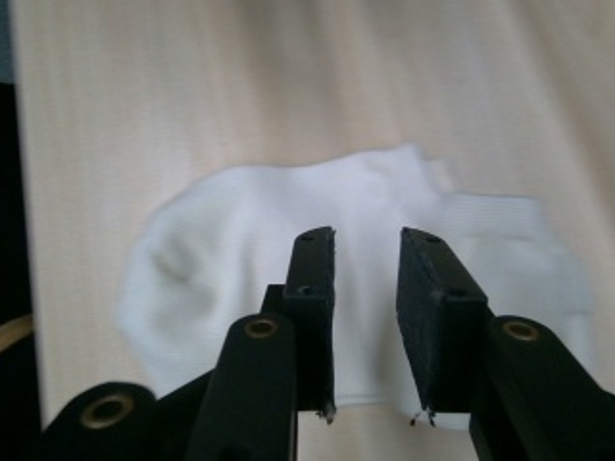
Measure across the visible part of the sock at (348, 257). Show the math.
Physical span ≈ 8.9 cm
Endpoints: (336, 160), (368, 402)
Apparent span = √((368 − 336)² + (402 − 160)²) = 244 px
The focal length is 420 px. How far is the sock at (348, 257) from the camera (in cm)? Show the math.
Distance = focal length × physical span ÷ apparent span = 420 × 8.9 ÷ 244 = 15.3 cm
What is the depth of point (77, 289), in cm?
15.6
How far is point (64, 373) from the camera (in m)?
0.150
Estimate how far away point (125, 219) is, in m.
0.161
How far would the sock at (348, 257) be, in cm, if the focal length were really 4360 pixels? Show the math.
Distance = focal length × physical span ÷ apparent span = 4360 × 8.9 ÷ 244 = 159.0 cm
